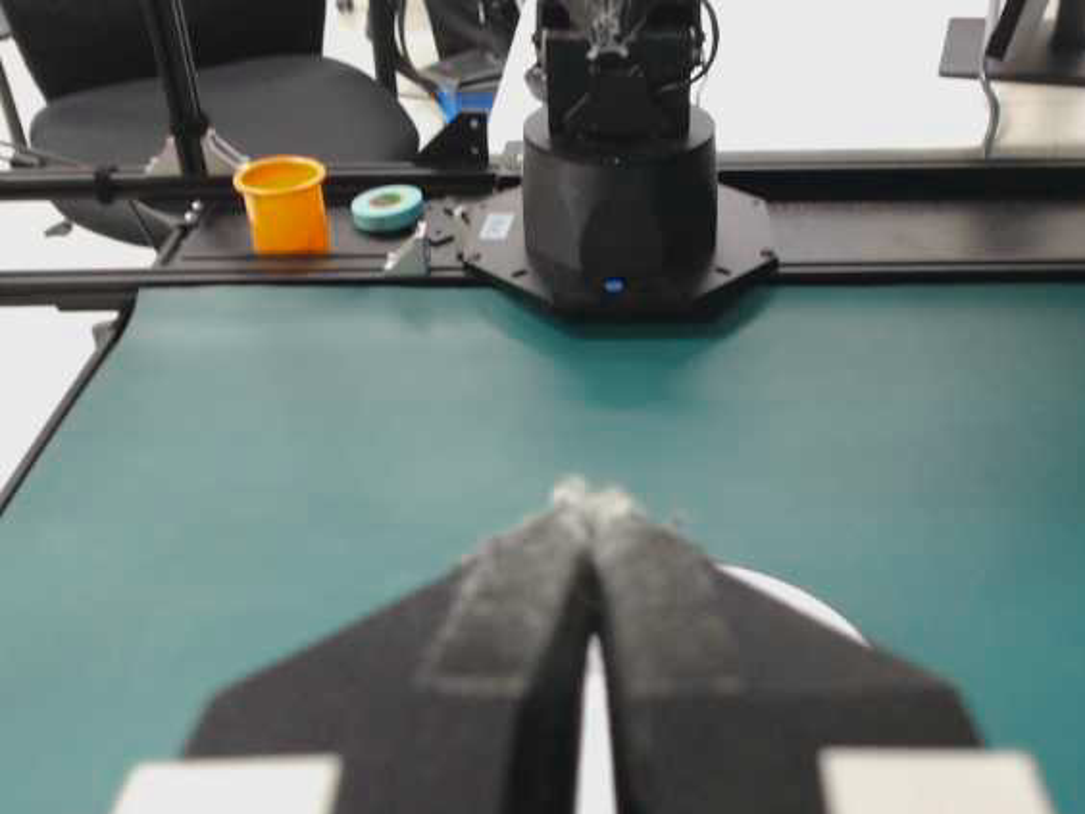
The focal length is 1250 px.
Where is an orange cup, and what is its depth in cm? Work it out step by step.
Pixel: (279, 187)
Opposite edges: (280, 156), (280, 253)
Apparent size = 253 − 156 = 97 px
True size ≈ 6.6 cm
Depth = focal length × true size / apparent size = 1250 × 6.6 / 97 = 85.1 cm
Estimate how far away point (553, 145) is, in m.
0.742
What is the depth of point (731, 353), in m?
0.737
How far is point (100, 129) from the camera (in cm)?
167.8
